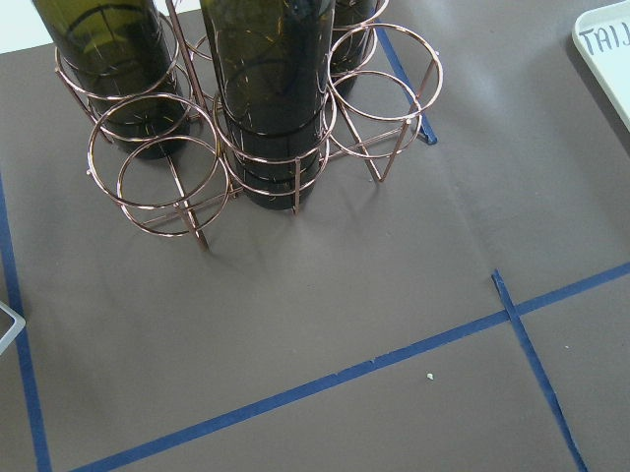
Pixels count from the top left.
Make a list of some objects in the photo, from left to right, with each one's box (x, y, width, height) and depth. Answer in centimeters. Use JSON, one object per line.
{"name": "white plastic object", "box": [0, 301, 26, 54], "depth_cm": 37.2}
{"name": "dark green glass bottle", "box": [32, 0, 157, 158], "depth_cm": 30.9}
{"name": "copper wire bottle rack", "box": [55, 0, 389, 250], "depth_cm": 44.6}
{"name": "dark green glass bottle", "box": [201, 0, 133, 209], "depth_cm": 25.3}
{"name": "dark green glass bottle", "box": [331, 0, 45, 95], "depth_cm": 40.7}
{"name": "white plastic object", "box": [572, 0, 58, 130], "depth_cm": 51.0}

